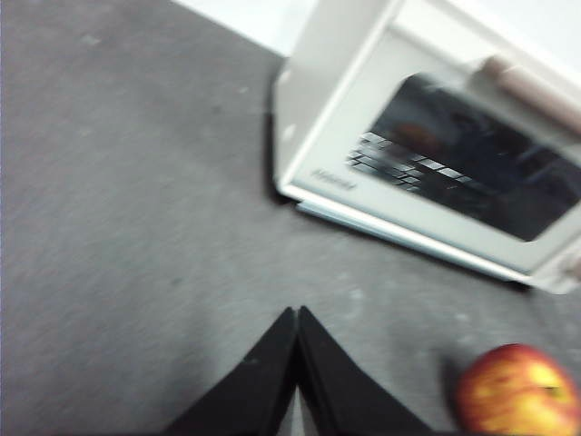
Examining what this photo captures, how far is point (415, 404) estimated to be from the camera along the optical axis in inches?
11.60

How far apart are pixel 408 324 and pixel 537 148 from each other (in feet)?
0.59

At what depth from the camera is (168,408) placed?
0.700ft

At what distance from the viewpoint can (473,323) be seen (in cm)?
40.0

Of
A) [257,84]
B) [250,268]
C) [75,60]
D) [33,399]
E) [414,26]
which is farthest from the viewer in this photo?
[257,84]

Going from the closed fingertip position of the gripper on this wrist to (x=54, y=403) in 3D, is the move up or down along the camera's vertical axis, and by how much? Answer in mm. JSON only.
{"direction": "down", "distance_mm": 56}

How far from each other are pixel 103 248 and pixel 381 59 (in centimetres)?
22.1

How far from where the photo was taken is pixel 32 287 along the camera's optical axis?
0.731 feet

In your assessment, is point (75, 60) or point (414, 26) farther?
point (75, 60)

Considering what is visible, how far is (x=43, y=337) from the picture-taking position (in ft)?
0.68

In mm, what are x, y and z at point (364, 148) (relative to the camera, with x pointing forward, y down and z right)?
(332, -56, 54)

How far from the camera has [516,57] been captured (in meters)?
0.28

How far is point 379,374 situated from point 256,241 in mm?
137

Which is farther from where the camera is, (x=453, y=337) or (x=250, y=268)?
(x=453, y=337)

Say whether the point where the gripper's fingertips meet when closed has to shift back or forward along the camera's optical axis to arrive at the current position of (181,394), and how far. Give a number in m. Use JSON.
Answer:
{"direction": "forward", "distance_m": 0.098}

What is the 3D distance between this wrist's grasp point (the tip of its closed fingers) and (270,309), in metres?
0.17

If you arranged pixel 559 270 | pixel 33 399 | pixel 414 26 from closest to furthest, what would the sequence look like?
pixel 33 399, pixel 414 26, pixel 559 270

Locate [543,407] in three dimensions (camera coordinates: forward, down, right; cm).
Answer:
(26.3, 12.1, 15.7)

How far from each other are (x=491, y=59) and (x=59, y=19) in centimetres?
42.5

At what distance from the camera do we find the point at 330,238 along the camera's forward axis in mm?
387

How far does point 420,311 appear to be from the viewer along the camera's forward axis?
0.38 meters

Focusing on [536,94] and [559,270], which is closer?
[536,94]

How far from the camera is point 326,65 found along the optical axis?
13.04 inches

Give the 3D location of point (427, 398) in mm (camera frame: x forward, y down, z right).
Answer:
(305, 132, 95)

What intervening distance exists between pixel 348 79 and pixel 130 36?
32.3 cm

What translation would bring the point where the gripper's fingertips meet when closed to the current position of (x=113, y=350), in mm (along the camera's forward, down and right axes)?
(97, 40, -99)

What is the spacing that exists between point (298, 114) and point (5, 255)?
0.24 m
